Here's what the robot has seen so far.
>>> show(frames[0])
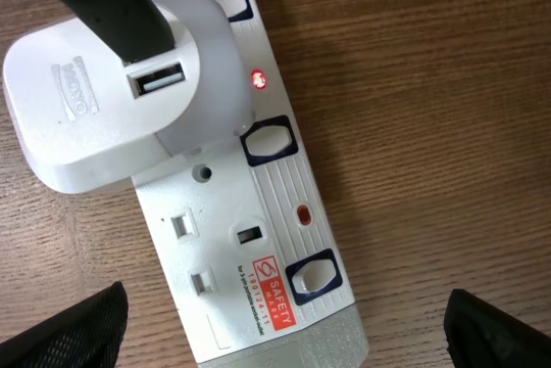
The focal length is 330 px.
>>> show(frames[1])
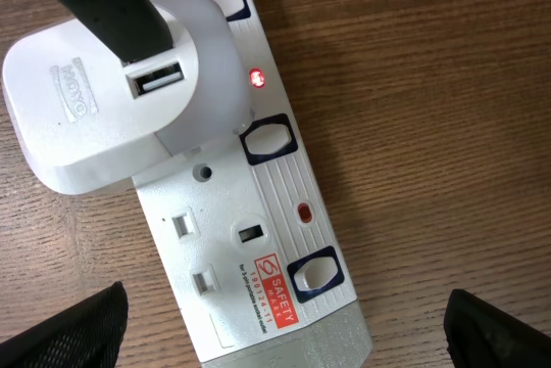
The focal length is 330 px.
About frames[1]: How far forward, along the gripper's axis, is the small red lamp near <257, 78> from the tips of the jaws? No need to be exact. 2 inches
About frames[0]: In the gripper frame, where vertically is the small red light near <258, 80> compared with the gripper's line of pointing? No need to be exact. 2 inches up
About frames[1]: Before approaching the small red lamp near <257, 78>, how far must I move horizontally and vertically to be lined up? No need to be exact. 0 inches to the left and 2 inches up
